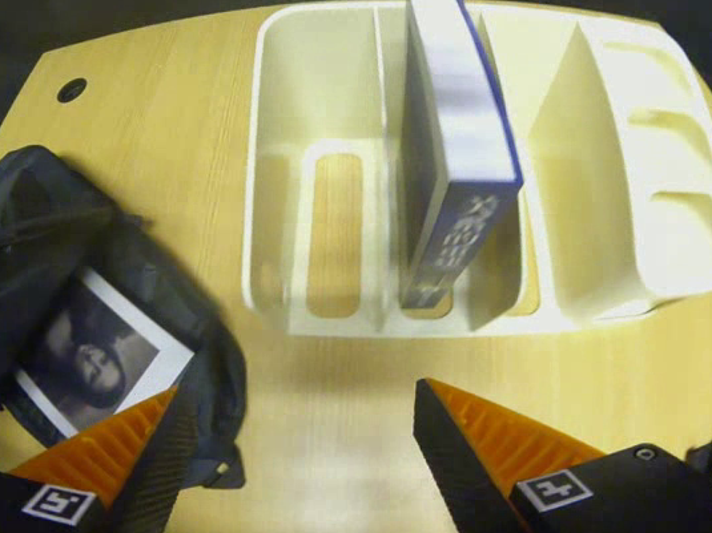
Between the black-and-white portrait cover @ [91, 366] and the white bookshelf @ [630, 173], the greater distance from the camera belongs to the black-and-white portrait cover.
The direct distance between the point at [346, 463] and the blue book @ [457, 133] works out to 0.294 m.
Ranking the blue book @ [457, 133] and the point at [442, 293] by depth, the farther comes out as the point at [442, 293].
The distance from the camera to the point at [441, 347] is 0.348 m.
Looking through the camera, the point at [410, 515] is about 0.301 m away.
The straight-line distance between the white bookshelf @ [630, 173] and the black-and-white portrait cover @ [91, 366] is 0.448 m.
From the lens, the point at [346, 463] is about 0.320 m away.
